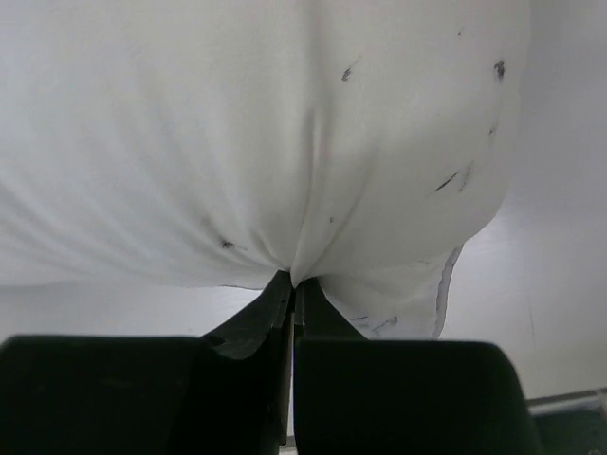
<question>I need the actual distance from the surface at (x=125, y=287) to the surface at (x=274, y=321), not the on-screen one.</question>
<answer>~276 mm</answer>
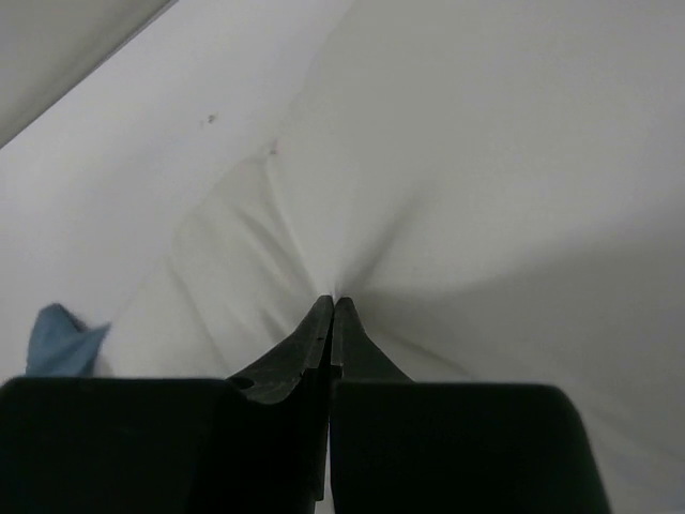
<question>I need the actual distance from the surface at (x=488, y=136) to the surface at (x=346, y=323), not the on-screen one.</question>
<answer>~242 mm</answer>
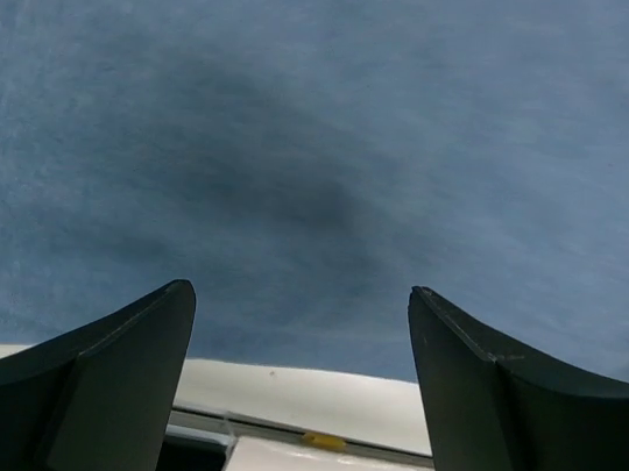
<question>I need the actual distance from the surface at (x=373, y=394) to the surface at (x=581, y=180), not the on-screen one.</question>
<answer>~293 mm</answer>
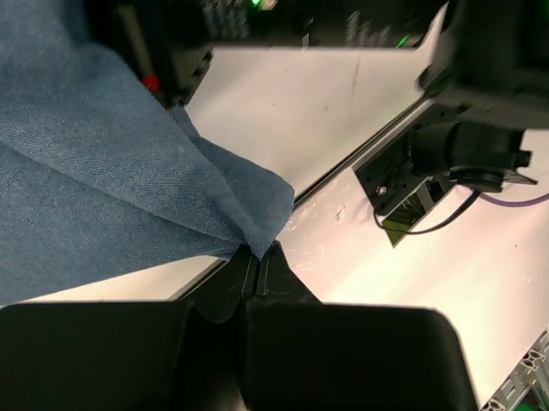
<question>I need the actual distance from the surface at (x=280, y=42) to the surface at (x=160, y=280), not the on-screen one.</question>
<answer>~262 mm</answer>
